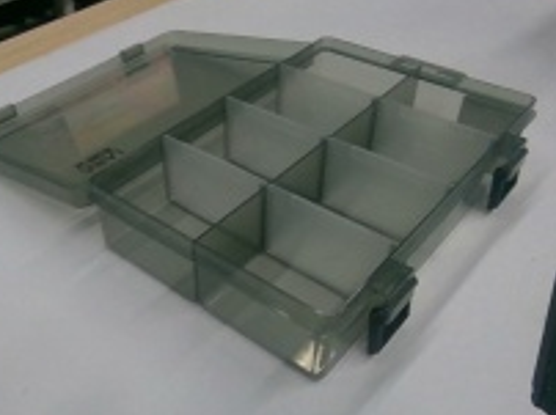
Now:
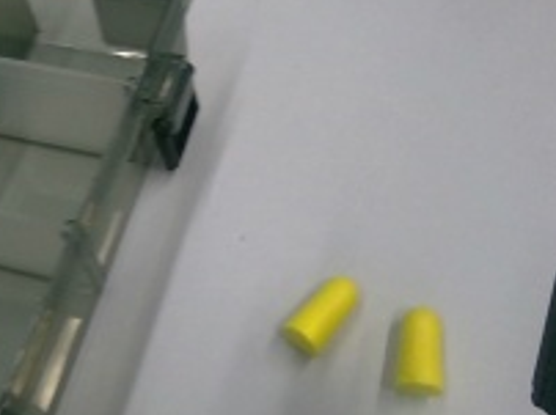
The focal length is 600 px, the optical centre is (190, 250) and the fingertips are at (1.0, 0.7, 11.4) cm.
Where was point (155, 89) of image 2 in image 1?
[505, 149]
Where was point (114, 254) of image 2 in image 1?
[429, 256]
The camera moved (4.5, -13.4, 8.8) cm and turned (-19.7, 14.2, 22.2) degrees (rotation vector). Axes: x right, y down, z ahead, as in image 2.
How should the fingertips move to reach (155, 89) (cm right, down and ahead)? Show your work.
In image 1: (505, 149)
Lens distortion: small
With the camera's turn undone = (505, 149) rotated by (19.7, -14.2, -22.2) degrees = (265, -158)
Parallax in y = -158 - 89 = -247 px
Pixels from centre = -158 - 250 = -408 px
Depth = (focal length * move down - pixels from centre * move ahead) / parallax = (600 * (-13.4) - (-408) * 8.8) / (-247) = (-8040 - (-3590.4)) / (-247) = -4449.6 / (-247) = 18.0 cm
Right of the camera = (x - centre x) * depth / focal length = (155 - 190) * 18.0 / 600 = -1.1 cm
Down from the camera = (y - centre y) * depth / focal length = (89 - 250) * 18.0 / 600 = -4.8 cm
From the fingertips = (right, down, depth) - fingertips = (-1.1, -4.8, 18.0) - (1.0, 0.7, 11.4) = (-2.1, -5.5, 6.6) cm
Would closing now pinch that exact spot? no
